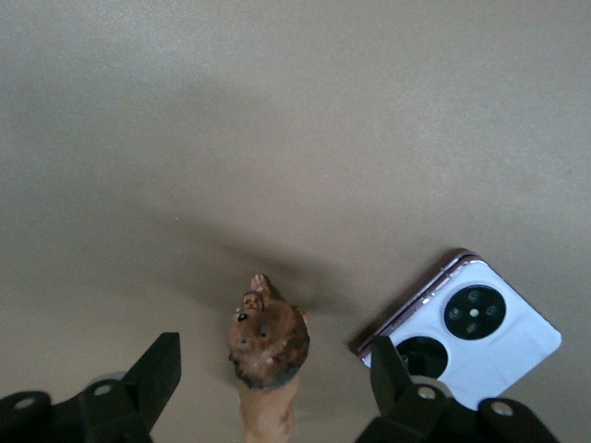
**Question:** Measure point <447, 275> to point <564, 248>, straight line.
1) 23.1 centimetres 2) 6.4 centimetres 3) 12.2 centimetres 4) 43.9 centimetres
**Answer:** 2

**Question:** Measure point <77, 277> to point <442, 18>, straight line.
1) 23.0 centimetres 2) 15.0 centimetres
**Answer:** 1

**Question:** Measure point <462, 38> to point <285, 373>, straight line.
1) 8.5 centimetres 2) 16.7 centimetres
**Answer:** 2

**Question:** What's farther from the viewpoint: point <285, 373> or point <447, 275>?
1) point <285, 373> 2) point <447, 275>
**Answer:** 2

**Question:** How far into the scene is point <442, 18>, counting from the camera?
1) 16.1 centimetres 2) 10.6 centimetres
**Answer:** 1

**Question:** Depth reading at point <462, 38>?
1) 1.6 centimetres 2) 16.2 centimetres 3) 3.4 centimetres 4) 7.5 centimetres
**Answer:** 2

